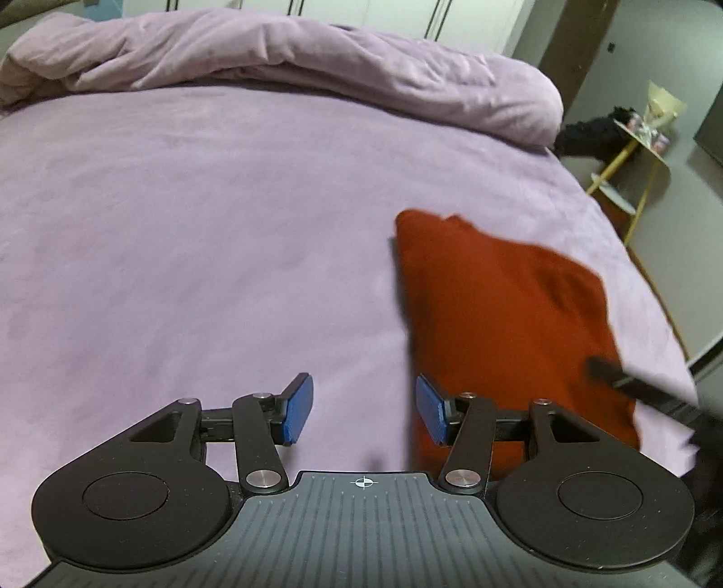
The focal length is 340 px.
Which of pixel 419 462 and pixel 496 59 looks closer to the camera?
pixel 419 462

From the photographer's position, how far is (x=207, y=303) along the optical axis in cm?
24.7

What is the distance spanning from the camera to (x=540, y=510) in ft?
0.156

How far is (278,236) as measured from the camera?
31.3cm

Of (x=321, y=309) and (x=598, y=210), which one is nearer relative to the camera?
(x=321, y=309)

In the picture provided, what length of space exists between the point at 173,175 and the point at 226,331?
0.784ft

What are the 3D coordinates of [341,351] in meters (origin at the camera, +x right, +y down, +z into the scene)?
(-0.015, 0.038, 0.246)

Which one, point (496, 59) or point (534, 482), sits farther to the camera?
point (496, 59)

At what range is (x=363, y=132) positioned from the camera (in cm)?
52.1

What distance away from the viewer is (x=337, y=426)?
8.14 inches

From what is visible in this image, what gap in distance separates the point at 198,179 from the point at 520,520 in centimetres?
41.3

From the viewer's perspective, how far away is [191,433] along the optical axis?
74 millimetres

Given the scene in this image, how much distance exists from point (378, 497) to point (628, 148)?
2.255 m

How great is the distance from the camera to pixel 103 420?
0.165 metres

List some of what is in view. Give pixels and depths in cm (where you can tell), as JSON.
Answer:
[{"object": "blurred dark bar", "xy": [642, 389], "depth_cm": 16.7}, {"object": "rolled purple duvet", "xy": [280, 54], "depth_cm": 54.8}, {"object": "small red garment", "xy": [506, 312]}, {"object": "small yellow-legged side table", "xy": [633, 168], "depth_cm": 155.0}, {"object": "purple bedsheet", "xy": [204, 226], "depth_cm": 29.9}]

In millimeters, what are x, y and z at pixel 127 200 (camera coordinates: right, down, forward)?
(-262, -111, 299)

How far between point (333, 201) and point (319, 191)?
23mm

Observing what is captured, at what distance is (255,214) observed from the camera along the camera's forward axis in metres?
0.326
